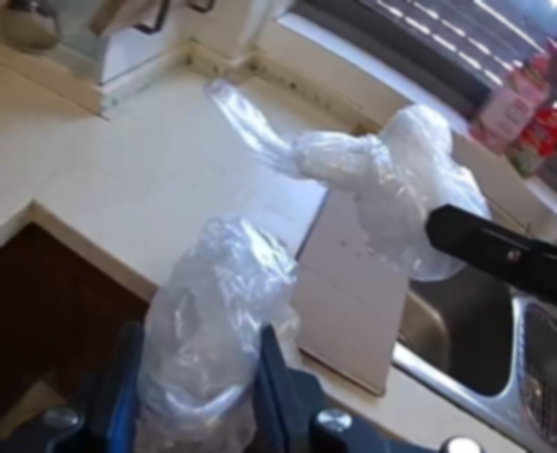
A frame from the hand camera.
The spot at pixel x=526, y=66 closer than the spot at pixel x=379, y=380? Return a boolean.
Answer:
false
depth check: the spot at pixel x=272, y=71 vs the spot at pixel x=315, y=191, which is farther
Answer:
the spot at pixel x=272, y=71
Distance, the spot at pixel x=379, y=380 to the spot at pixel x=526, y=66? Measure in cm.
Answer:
approx. 66.7 centimeters
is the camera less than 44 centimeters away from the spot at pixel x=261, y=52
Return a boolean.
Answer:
false
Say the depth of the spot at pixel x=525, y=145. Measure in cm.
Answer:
approx. 81.1 centimeters
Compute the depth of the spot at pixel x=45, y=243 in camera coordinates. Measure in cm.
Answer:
approx. 53.0 centimeters
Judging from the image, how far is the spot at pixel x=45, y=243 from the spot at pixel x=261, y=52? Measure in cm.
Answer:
approx. 56.3 centimeters
